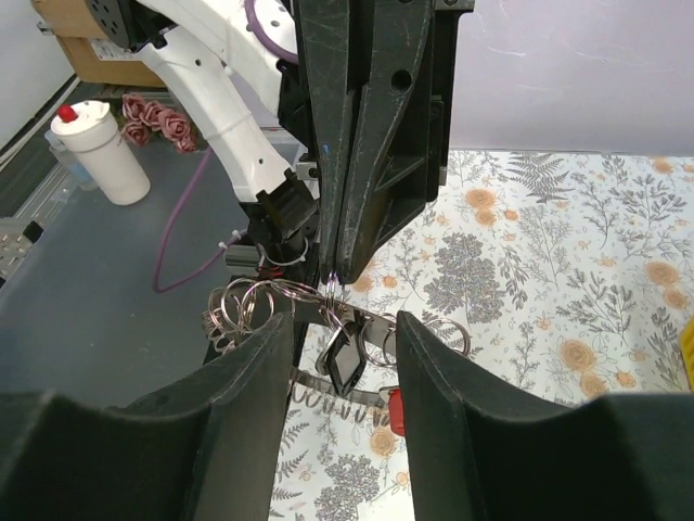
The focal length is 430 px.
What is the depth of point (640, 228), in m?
0.61
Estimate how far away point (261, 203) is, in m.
0.51
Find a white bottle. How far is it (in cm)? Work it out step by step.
Location: (85, 125)
Endpoints: (84, 166), (120, 137)
Span in the image = sqrt((120 - 84)^2 + (166 - 137)^2) = 46 px
Real span ≈ 7.4 cm
Depth = focal length * real span / span in the image = 430 * 7.4 / 46 = 69.2 cm
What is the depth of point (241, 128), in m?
0.48
